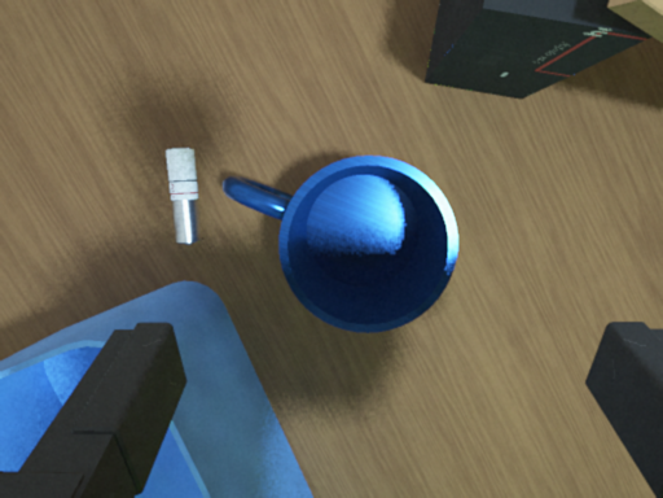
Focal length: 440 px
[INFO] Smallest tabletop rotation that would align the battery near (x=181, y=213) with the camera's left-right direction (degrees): 87
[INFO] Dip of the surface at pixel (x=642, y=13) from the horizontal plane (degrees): 90
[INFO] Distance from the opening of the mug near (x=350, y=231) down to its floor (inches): 2.3
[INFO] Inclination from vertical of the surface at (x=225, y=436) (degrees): 0
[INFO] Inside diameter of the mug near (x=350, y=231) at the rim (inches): 2.6
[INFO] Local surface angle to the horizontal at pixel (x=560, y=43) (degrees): 90
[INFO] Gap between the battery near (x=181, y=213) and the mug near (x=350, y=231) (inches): 1.2
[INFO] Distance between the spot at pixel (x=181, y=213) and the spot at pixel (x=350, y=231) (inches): 3.6
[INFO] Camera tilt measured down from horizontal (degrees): 81
